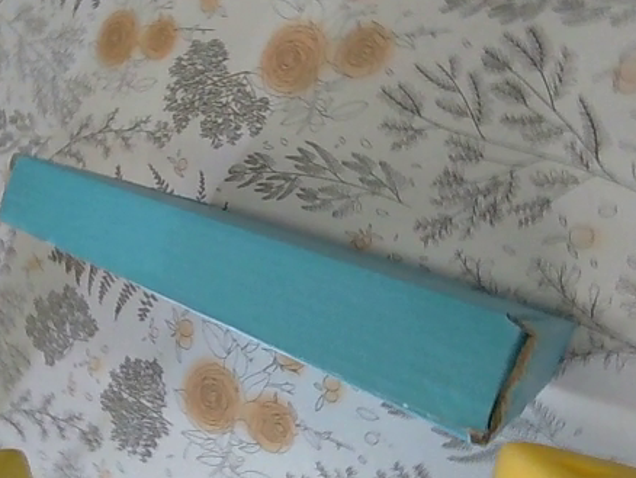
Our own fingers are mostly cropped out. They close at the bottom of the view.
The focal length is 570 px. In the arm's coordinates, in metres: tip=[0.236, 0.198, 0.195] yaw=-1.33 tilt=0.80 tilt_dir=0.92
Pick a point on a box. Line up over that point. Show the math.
Box: pixel (266, 292)
Spot straight below the gripper: (489, 390)
Gap right in the image ≈ -0.029 m
Gap up in the image ≈ 0.035 m
Image right, in the arm's axes = (cos(yaw), sin(yaw)) = (cos(-1.33), sin(-1.33)) = (0.238, -0.971)
Image up, in the arm's axes = (-sin(yaw), cos(yaw)) = (0.971, 0.238)
Move = gap right * image right + gap up * image up = -0.029 * (0.238, -0.971) + 0.035 * (0.971, 0.238) = (0.027, 0.036) m
New position = tip + move = (0.236, 0.198) + (0.027, 0.036) = (0.263, 0.234) m
Distance to move = sqrt(0.027^2 + 0.036^2) = 0.045 m
Already lined up (within 0.02 m)? 0.045 >= 0.02, so no
